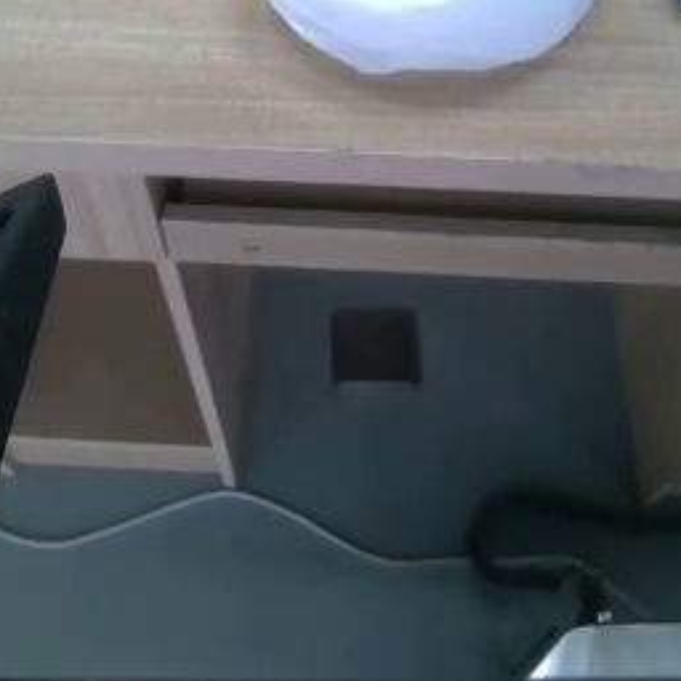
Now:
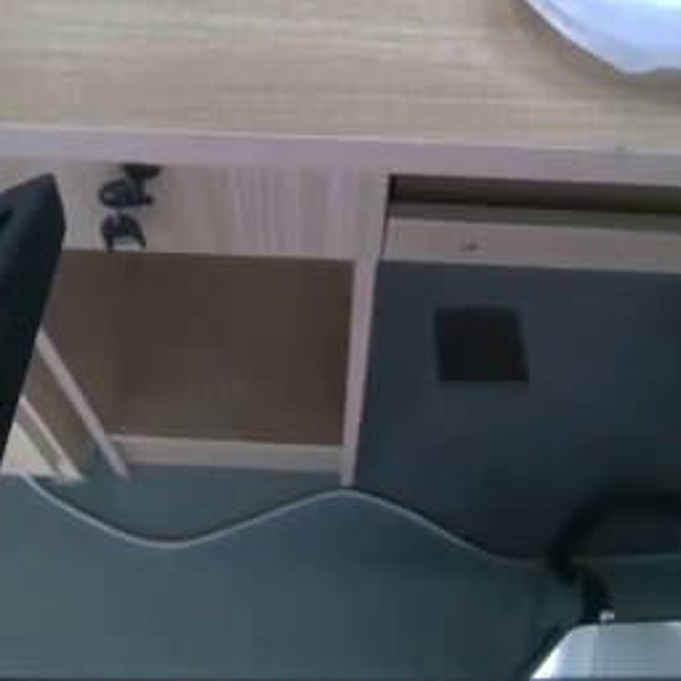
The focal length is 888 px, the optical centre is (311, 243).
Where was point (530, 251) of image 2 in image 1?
[313, 252]
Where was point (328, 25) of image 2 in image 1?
[81, 26]
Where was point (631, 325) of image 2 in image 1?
[529, 327]
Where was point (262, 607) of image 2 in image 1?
[137, 608]
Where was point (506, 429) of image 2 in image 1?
[396, 431]
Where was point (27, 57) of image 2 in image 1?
out of view
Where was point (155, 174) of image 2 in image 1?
out of view
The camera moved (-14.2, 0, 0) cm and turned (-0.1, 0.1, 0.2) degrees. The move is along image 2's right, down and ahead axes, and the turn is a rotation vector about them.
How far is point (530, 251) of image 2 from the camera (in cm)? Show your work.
Same point in image 1: (313, 252)
Lens distortion: small
With the camera's turn undone = (313, 252) rotated by (0.1, -0.1, -0.2) degrees = (311, 250)
Disparity in x = 311 - 530 = -219 px
Pixels from centre = 311 - 311 = 0 px
Depth = (focal length × move right - pixels from centre × move ahead) / disparity = (888 × (-14.2) - 0 × 0) / (-219) = (-12609.6 - 0) / (-219) = -12609.6 / (-219) = 57.6 cm
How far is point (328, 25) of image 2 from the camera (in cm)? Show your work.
Same point in image 1: (81, 26)
Lens distortion: small
With the camera's turn undone = (81, 26) rotated by (0.1, -0.1, -0.2) degrees = (78, 25)
Disparity in x = 78 - 328 = -250 px
Pixels from centre = 78 - 311 = -233 px
Depth = (focal length × move right - pixels from centre × move ahead) / disparity = (888 × (-14.2) - (-233) × 0) / (-250) = (-12609.6 - 0) / (-250) = -12609.6 / (-250) = 50.4 cm
